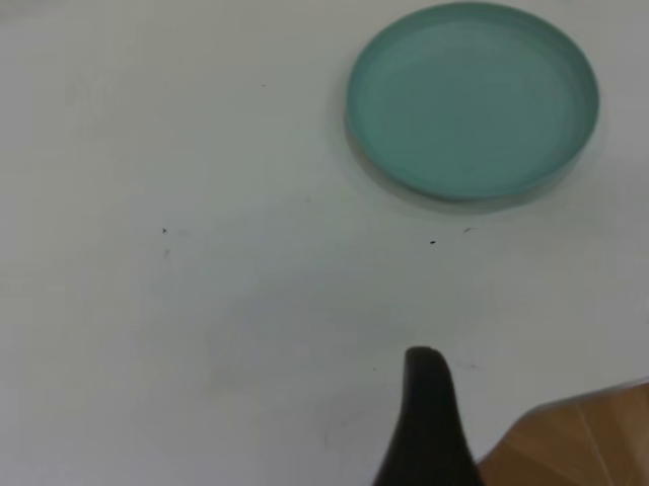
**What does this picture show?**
It shows a teal-green plate on a speckled white surface, with a dark gripper part at the bottom and a brown, pale-edged object in the corner.

**How long would a straight line from the green plate at [473, 100] to point [128, 369] be? Roughly is fine.**
348 millimetres

**From the camera's point of view, which is nearer: point [320, 399] or point [438, 140]?**
point [320, 399]

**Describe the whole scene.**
A round, teal-green plate sits near the top of a white surface that has a few small dark specks and marks on it. A dark, blurry finger-like shape pokes in from the bottom edge. In the bottom right corner is part of a brown object with a pale edge.

**How far does the green plate at [473, 100] lie from the point of view of this shot? Roughly is fine.**
524 millimetres

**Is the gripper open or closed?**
It's not clear, because only one dark finger-like part can be made out.

**Along the viewing direction, how far away is point [477, 160]? Roughly is fine.**
500 millimetres

